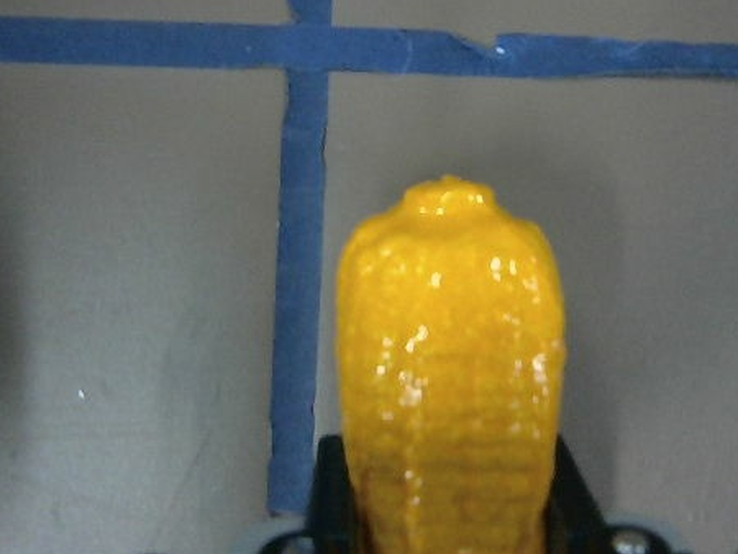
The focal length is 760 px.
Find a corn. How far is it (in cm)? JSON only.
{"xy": [451, 353], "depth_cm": 13.2}
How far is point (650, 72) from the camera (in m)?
0.170
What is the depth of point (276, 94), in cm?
16.8
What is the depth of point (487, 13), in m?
0.168
